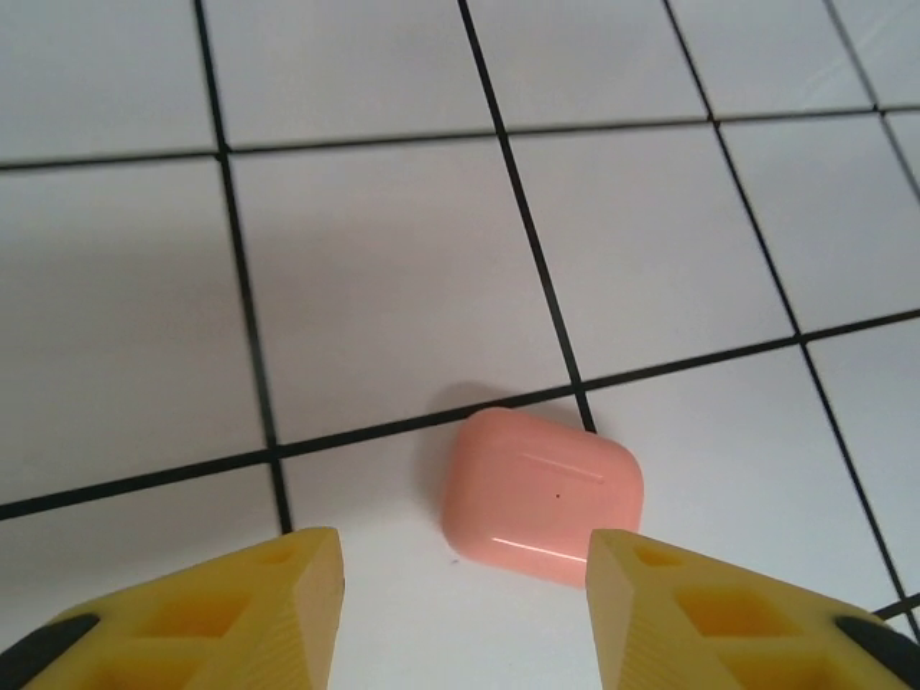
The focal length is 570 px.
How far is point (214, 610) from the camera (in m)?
0.070
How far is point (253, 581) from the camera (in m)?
0.073
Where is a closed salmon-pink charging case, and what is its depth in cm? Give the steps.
Location: (544, 489)
Edge pixels: (445, 473), (640, 523)
Size in pixels = √((640 - 445)² + (523 - 473)²) = 201 px
Physical size ≈ 6.0 cm
Depth = focal length · physical size / size in pixels = 570 · 6.0 / 201 = 17.0 cm
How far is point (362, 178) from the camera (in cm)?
19.6
